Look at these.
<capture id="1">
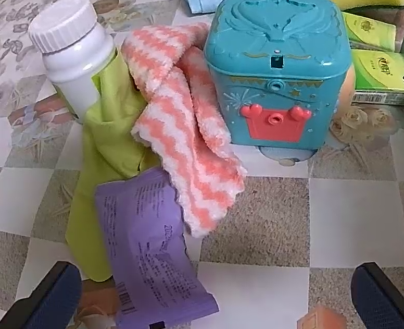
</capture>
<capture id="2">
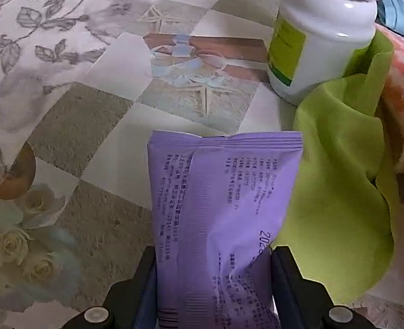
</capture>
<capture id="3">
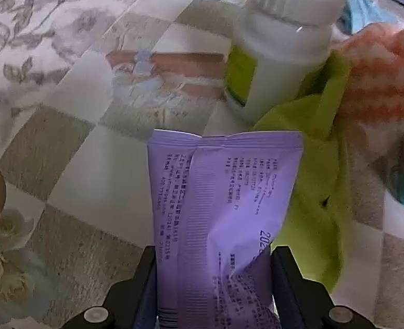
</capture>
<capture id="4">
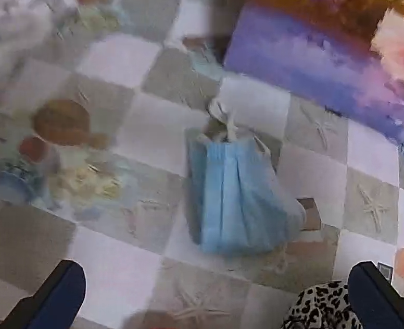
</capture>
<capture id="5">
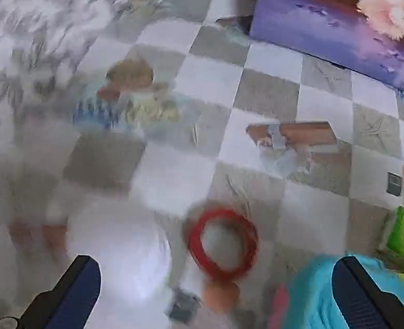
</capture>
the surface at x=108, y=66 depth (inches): 13.5
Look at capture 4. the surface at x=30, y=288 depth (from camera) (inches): 7.6
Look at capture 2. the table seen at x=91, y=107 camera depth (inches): 7.7
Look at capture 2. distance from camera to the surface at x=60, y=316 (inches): 5.1
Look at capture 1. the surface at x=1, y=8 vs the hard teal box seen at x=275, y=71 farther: surface at x=1, y=8
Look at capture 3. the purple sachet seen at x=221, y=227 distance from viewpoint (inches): 4.1
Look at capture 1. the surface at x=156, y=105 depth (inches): 7.8
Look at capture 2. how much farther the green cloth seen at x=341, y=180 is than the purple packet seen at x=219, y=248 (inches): 2.3
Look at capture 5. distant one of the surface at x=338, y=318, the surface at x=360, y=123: surface at x=360, y=123
